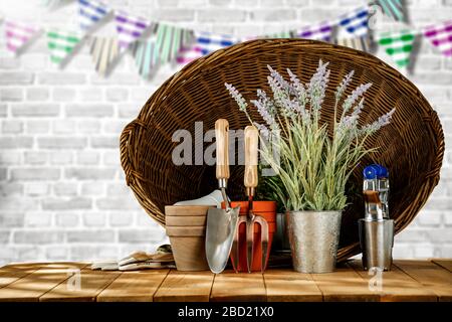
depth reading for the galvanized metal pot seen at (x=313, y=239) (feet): 6.2
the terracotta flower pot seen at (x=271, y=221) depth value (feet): 6.4
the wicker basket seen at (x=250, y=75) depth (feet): 7.1
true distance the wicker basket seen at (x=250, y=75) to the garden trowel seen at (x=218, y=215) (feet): 1.3
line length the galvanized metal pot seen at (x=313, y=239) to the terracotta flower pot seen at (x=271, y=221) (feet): 0.3
